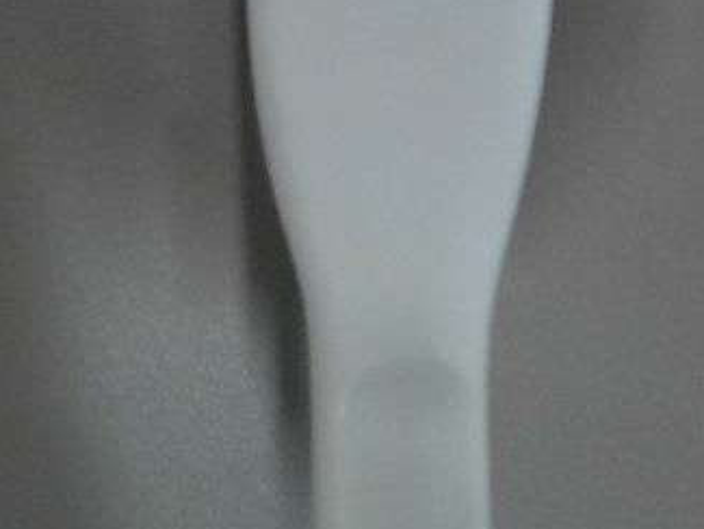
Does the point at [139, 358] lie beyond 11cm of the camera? Yep
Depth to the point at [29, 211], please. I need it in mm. 205mm
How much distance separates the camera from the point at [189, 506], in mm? 232mm
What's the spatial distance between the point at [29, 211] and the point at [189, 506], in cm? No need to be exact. 8cm
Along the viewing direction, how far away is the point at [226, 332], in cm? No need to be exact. 22cm
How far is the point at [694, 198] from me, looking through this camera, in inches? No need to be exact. 9in
